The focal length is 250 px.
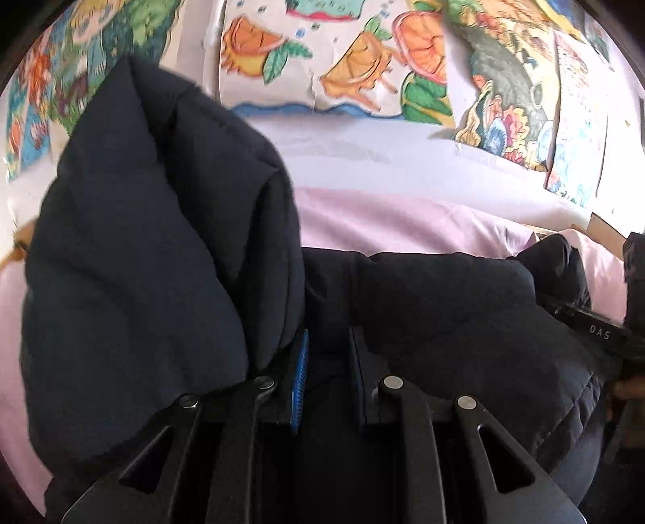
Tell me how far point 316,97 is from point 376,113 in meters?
0.068

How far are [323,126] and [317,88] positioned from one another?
47 millimetres

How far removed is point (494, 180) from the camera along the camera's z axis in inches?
11.94

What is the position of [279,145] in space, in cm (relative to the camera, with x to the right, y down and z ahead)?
(-4.9, -14.5, 25.5)

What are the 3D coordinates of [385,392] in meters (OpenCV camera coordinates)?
(0.018, 0.035, 0.065)

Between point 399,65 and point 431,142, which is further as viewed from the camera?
point 431,142

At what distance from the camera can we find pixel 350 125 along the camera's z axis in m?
0.248

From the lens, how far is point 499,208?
332 mm

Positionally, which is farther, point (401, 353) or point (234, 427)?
point (401, 353)

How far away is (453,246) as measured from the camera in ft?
0.698

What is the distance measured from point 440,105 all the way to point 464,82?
0.067 m

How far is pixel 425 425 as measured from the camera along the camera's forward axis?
50 millimetres

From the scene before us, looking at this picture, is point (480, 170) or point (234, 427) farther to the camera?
point (480, 170)

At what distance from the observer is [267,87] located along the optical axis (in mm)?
203

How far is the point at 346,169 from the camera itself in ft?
0.927

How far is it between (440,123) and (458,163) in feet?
0.283

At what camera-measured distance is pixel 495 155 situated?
0.276 m
